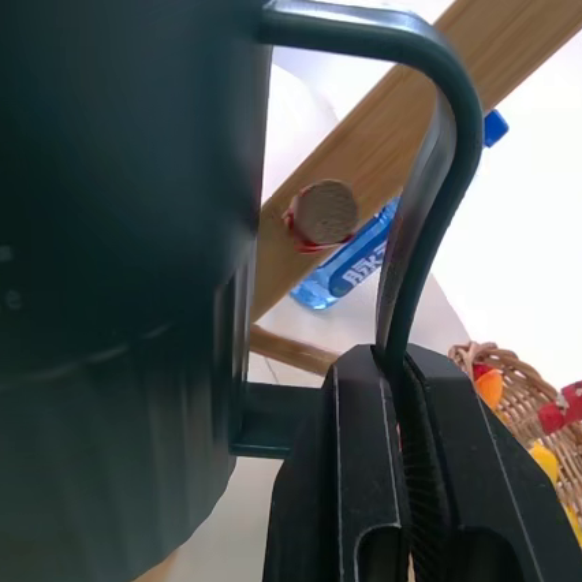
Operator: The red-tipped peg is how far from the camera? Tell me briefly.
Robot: 5.7 inches or so.
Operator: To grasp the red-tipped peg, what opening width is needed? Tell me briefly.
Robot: About 0.8 inches, judging by the image.
